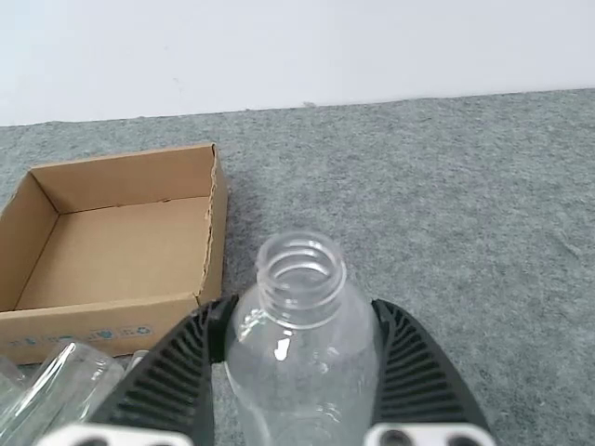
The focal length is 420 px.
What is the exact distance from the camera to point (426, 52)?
43.6 centimetres

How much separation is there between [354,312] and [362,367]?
0.014 m

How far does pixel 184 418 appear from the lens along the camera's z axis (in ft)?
0.271

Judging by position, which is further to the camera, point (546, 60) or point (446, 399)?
point (546, 60)

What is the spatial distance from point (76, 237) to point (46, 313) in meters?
0.137

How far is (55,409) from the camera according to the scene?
0.754ft

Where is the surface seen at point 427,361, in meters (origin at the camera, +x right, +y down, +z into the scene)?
(0.027, 0.031, 0.094)

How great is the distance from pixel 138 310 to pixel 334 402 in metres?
0.167

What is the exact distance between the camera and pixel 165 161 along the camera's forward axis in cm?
35.2

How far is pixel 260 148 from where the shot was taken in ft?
1.422

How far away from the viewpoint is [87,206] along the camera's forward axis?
37.8 cm

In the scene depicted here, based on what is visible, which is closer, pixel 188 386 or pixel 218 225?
pixel 188 386

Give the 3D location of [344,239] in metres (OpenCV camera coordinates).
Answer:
(0.031, 0.013, 0.333)

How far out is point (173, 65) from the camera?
455mm

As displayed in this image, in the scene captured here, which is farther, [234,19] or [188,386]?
[234,19]

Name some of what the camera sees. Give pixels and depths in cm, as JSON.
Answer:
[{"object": "upright uncapped bottle", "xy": [299, 264], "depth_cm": 11.0}]

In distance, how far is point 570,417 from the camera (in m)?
0.226

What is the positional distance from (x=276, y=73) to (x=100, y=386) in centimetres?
34.6
